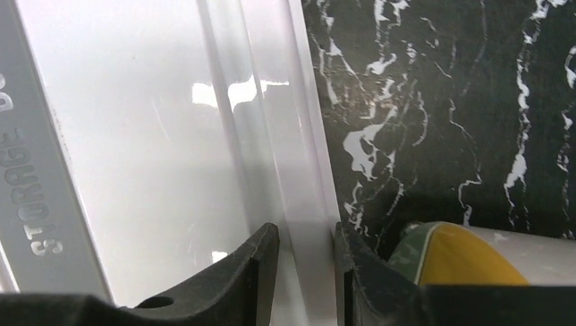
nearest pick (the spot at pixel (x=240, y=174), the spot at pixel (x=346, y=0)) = the spot at pixel (x=240, y=174)
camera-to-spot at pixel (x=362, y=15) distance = 27.9 cm
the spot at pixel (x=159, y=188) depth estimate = 16.3 cm
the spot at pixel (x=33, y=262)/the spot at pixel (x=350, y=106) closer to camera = the spot at pixel (x=33, y=262)
